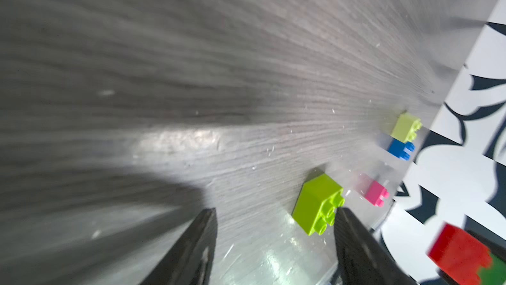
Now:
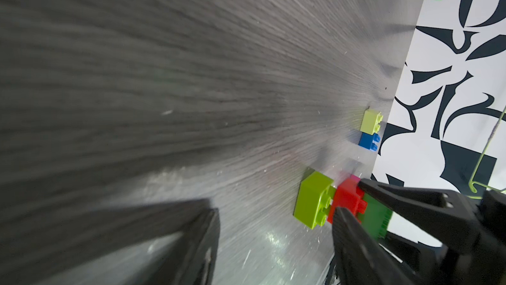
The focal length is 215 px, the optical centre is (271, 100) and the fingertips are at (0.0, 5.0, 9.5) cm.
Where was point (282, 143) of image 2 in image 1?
[278, 140]
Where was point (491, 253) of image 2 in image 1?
out of view
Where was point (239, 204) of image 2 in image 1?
[217, 199]
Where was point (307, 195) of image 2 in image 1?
[308, 199]
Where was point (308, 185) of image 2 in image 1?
[311, 189]
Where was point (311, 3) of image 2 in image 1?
out of view
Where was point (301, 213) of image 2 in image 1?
[300, 216]
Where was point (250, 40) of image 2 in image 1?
[232, 17]
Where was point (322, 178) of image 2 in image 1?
[330, 183]
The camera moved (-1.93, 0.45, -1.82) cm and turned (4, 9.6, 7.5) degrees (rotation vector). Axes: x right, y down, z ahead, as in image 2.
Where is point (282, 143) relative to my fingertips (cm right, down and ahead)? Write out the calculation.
Match in image 1: (278, 140)
Lens distortion: small
Corrected for the turn = (278, 140) rotated by (-4, -9.6, -7.5) degrees = (248, 157)
Parallax in x = 248 − 282 = -34 px
Pixels from centre = 248 − 271 = -23 px
Depth = (focal length × move right − pixels from centre × move ahead) / parallax = (215 × (-1.93) − (-23) × (-1.82)) / (-34) = (-414.95 − 41.86) / (-34) = -456.81 / (-34) = 13.4 cm
Right of the camera ≈ 0.7 cm
Down from the camera ≈ 2.5 cm
From the fingertips = (right, down, depth) − fingertips = (0.7, 2.5, 13.4) − (0.0, 5.0, 9.5) = (0.7, -2.5, 3.9) cm
Between the fingers? no
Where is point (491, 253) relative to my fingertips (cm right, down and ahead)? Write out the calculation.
Match in image 1: out of view, so can't triangulate
Estimated depth ≈ 12.6 cm
Right of the camera ≈ 12.9 cm
Down from the camera ≈ 8.5 cm
From the fingertips = (right, down, depth) − fingertips = (12.9, 8.5, 12.6) − (0.0, 5.0, 9.5) = (12.9, 3.5, 3.1) cm
Between the fingers? no
